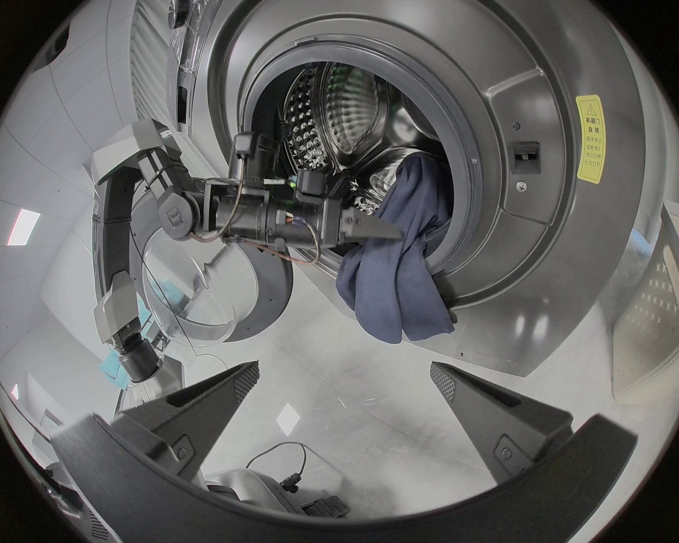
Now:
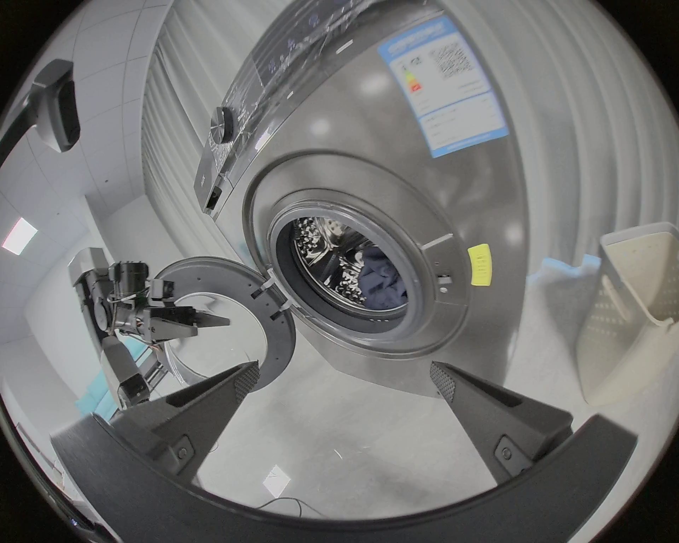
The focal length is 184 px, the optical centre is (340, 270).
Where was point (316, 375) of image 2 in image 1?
[322, 319]
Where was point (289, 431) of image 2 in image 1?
[291, 379]
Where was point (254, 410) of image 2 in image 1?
[259, 355]
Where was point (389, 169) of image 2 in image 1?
out of view
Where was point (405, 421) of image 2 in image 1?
[416, 380]
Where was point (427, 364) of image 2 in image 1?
[459, 317]
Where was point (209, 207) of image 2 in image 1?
[181, 119]
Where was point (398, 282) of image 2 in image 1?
[428, 199]
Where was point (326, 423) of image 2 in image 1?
[329, 373]
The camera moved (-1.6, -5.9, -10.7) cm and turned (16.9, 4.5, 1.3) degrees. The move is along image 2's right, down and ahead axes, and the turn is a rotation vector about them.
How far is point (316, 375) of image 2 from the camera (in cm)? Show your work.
Match in image 1: (322, 319)
Lens distortion: too large to triangulate
Estimated depth ≈ 78.7 cm
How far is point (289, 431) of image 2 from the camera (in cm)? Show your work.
Match in image 1: (291, 379)
Lens distortion: too large to triangulate
Estimated depth ≈ 57.5 cm
